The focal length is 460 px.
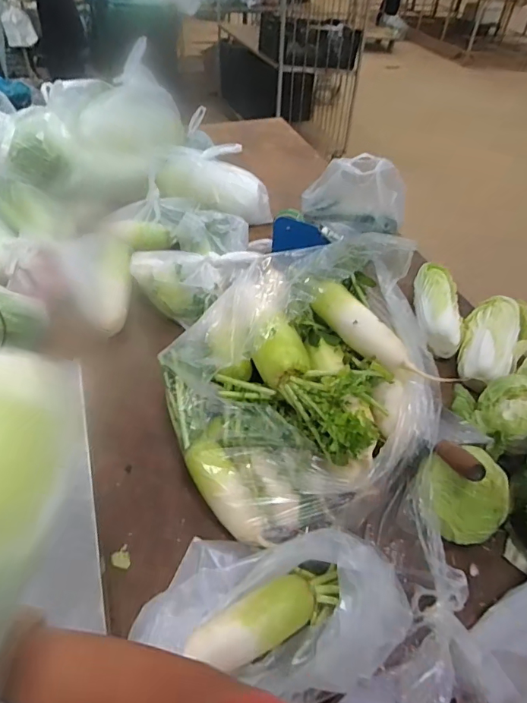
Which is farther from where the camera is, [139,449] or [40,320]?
[40,320]

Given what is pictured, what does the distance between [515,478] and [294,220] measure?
75.4 cm

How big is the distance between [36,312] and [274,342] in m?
0.536

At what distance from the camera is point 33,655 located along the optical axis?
1.139 feet

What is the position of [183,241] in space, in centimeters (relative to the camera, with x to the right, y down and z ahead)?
(-20.6, -28.3, 117.7)

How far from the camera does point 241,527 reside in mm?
685

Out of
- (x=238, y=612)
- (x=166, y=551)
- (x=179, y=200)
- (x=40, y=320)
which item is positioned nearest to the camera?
(x=238, y=612)

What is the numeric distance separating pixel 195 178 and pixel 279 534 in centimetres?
102.7

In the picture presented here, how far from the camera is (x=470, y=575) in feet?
2.475

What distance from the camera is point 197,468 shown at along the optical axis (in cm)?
69.8

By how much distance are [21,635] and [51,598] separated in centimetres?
17.4

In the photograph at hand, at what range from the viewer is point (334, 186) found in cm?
133.5

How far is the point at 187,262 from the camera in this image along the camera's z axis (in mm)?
1034

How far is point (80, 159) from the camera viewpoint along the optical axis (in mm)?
1182

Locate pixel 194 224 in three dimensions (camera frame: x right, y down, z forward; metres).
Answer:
(-0.181, -0.332, 1.191)

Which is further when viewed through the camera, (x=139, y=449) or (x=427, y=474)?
(x=139, y=449)

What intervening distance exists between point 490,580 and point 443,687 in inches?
10.13

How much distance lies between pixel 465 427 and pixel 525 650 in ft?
1.108

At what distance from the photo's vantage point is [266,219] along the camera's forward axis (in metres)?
1.423

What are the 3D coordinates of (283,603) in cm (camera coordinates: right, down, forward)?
(2.7, 33.4, 60.5)

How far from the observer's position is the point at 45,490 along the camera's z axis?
302mm

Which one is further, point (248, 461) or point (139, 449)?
point (139, 449)

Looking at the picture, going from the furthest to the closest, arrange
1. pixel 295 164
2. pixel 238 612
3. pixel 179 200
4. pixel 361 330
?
pixel 295 164 → pixel 179 200 → pixel 361 330 → pixel 238 612
